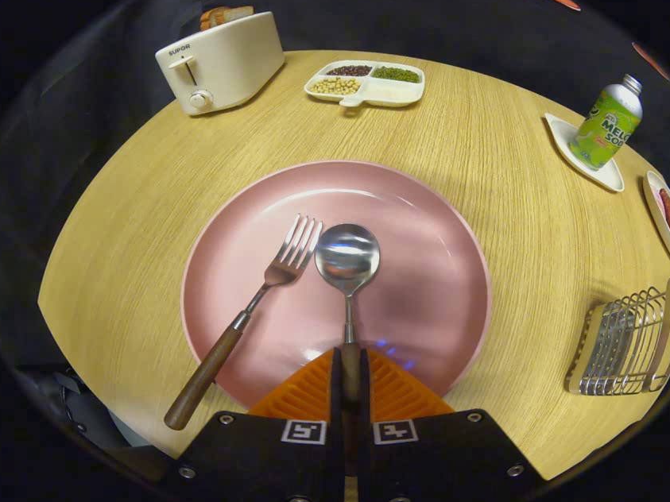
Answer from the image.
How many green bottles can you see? Just one.
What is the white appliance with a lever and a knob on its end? It's a toaster.
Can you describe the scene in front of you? I'm looking down at a light wooden table with a large pink plate holding a fork and a spoon, and the spoon's handle is between my gripper's fingers. Around the plate are a white toaster with bread in it, a divided dish of beans, a green bottle on a small white dish and a wire rack. The background beyond the table is dark.
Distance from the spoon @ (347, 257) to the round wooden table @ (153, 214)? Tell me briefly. Estimated: 23.5 centimeters.
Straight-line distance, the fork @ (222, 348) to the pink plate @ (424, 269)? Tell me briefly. 14.9 centimeters or so.
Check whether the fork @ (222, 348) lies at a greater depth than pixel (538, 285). No.
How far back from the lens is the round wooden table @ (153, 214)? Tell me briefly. Approximately 24.5 centimeters.
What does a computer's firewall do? It filters network traffic to block unwanted connections.
